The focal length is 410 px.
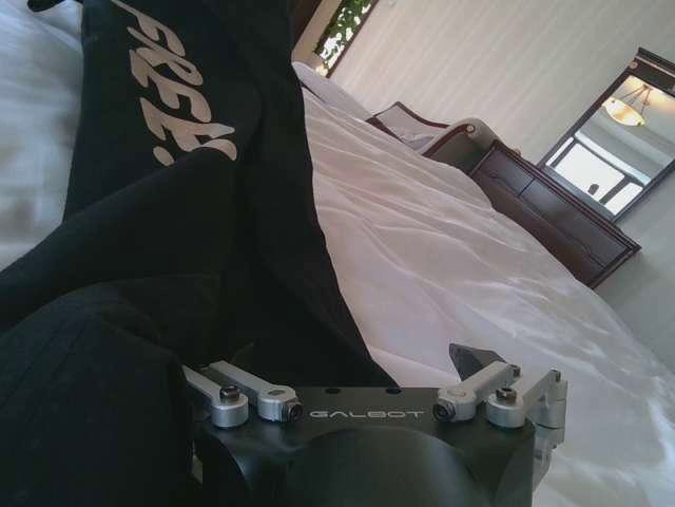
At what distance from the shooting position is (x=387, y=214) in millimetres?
514

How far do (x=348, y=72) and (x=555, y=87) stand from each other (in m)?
1.98

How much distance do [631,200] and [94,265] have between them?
11.165 ft

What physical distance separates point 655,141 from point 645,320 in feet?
3.93

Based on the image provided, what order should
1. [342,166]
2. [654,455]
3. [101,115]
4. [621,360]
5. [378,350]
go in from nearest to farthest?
[101,115], [378,350], [654,455], [342,166], [621,360]

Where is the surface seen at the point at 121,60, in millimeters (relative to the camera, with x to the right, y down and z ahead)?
(-125, -115, 241)

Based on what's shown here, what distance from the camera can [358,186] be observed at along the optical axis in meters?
0.59

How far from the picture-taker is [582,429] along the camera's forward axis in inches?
15.36

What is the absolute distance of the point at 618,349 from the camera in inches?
32.94

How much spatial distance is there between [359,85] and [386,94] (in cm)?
35.8

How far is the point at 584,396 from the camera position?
444 mm

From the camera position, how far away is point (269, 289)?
0.24m

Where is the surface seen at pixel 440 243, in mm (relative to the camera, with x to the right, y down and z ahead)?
(142, -17, 551)

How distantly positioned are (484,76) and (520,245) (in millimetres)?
2913

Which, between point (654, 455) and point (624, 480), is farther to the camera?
point (654, 455)

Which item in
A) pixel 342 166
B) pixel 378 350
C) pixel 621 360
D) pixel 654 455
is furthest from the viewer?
pixel 621 360

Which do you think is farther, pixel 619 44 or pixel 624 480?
pixel 619 44

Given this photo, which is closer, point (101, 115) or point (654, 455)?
point (101, 115)

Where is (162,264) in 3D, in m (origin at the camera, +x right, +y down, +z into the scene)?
(-0.074, 0.003, 0.179)

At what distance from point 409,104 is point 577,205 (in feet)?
6.03

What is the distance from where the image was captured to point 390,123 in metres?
3.76

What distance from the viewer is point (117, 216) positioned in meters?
0.17

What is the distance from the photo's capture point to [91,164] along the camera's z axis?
204mm
